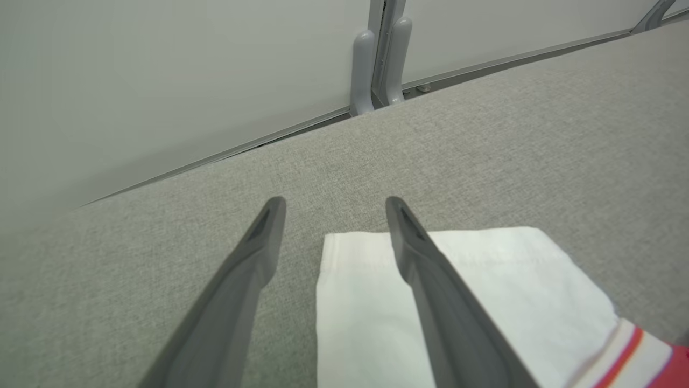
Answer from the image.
Prompt: How far into the scene is the spot at (x=300, y=312), counting from the camera, in cm? Roughly is fine. Answer in a sentence.
Response: The depth is 13 cm.

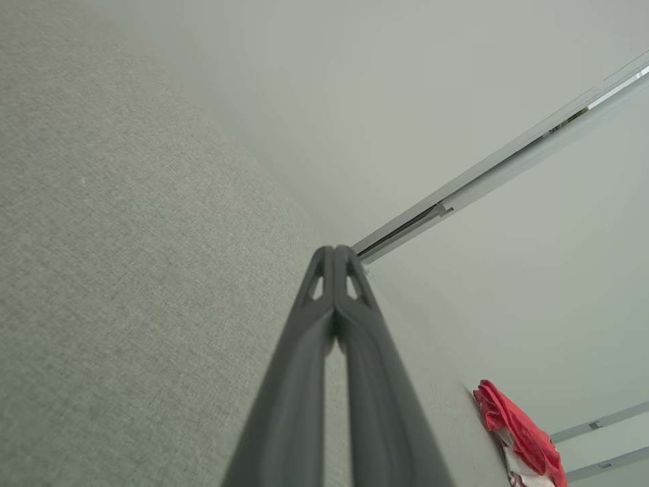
Prompt: How far into the scene is the spot at (x=183, y=296), counting from the camera, in cm? Roughly is fine. Answer in a sentence.
Response: The depth is 22 cm.

